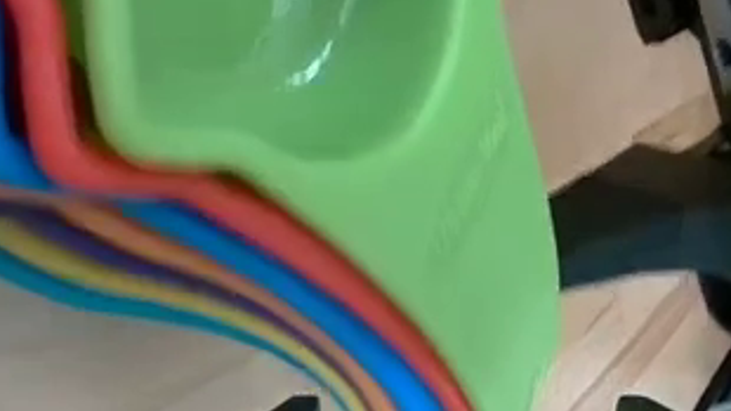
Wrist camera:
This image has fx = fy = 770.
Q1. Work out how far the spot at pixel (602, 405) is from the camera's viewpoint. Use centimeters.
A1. The depth is 33.1 centimeters.

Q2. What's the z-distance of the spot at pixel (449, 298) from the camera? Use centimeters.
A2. Approximately 10.5 centimeters.

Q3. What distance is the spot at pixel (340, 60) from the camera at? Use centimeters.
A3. Estimated at 9.7 centimeters.

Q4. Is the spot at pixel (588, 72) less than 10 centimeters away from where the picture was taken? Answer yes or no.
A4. No.

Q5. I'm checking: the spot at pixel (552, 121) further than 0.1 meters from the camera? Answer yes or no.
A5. Yes.

